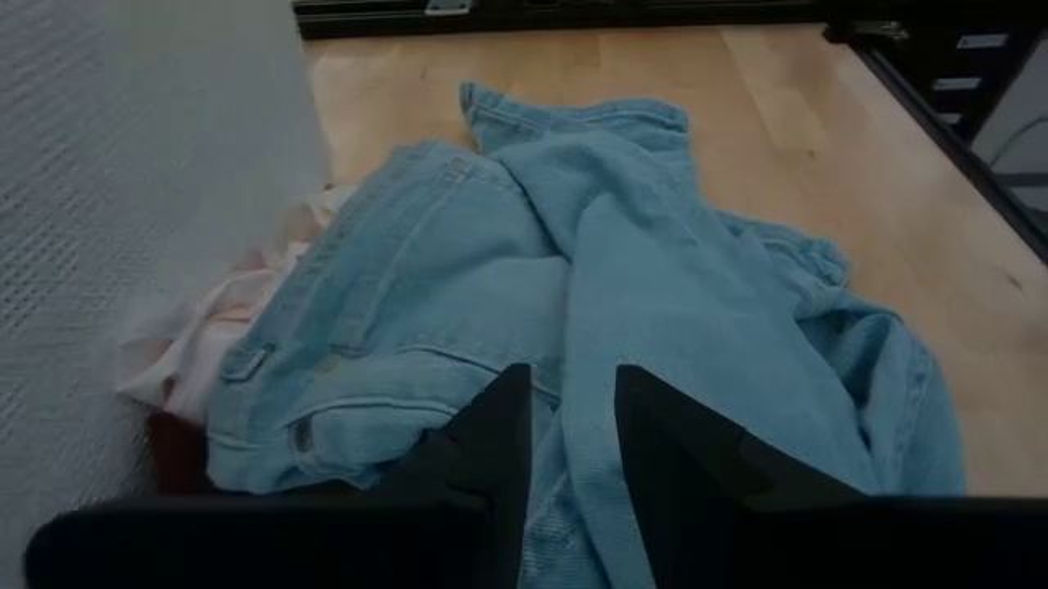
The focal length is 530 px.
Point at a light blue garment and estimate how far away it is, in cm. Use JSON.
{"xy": [541, 252], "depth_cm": 24.8}
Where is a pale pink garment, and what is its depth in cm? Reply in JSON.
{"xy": [176, 344], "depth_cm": 20.6}
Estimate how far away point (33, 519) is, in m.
0.167
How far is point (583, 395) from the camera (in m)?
0.155
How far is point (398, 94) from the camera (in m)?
0.497
